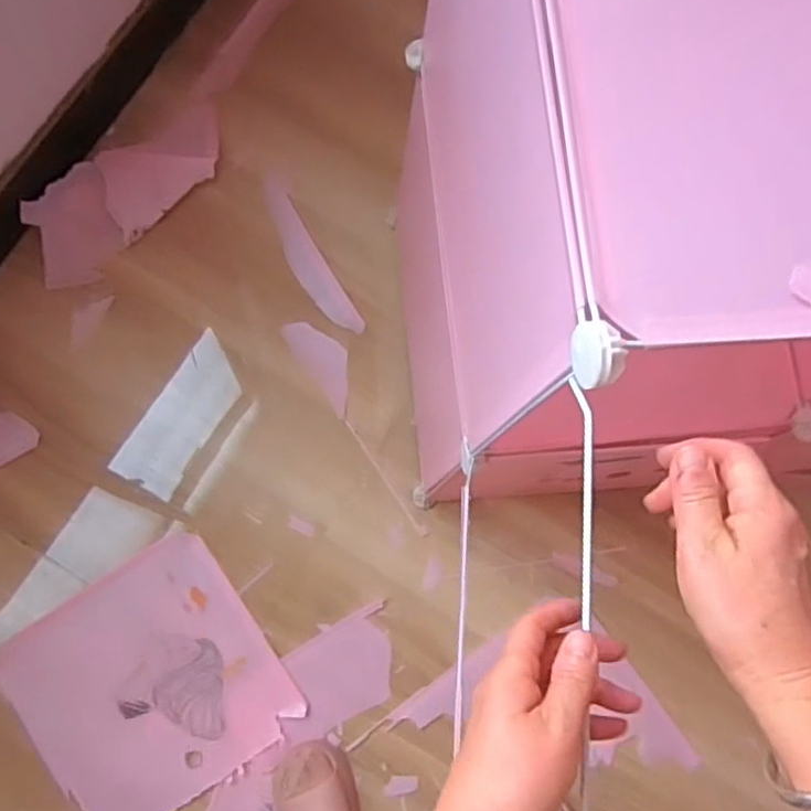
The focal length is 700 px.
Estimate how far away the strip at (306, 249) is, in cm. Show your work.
Edges: (269, 183), (360, 334)
Real size ≈ 28.3 cm
Size in the image = √((360 − 269)² + (334 − 183)²) = 176 px
Distance = focal length × real size ÷ size in the image = 700 × 28.3 ÷ 176 = 112.6 cm
